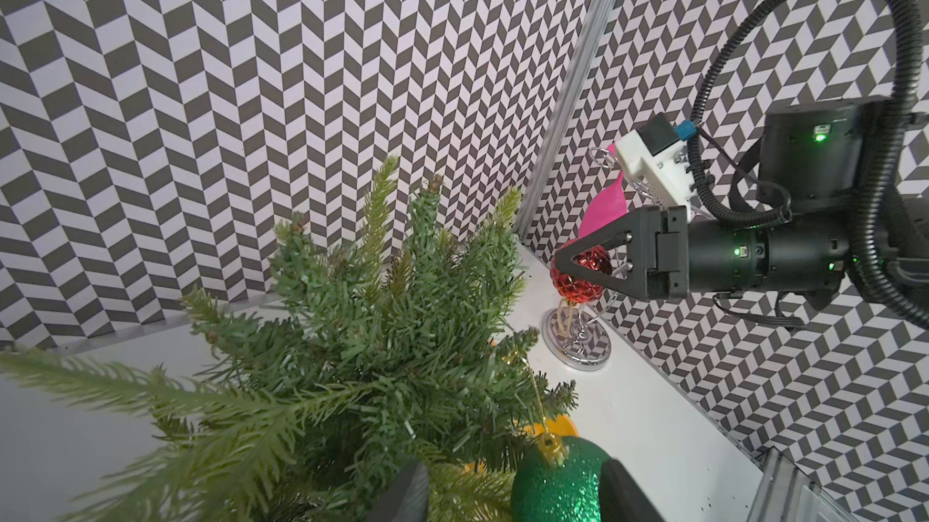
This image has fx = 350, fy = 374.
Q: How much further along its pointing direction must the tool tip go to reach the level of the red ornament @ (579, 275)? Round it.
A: About 18 cm
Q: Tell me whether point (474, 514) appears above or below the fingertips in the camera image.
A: Below
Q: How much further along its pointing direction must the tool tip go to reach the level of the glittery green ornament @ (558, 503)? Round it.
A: About 3 cm
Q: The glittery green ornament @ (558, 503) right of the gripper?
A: Yes
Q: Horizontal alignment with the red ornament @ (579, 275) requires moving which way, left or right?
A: Right
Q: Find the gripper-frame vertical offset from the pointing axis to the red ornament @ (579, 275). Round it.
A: 5 cm down
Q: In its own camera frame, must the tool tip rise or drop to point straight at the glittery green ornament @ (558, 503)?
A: Down
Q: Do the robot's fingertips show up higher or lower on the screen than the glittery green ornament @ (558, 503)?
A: Higher
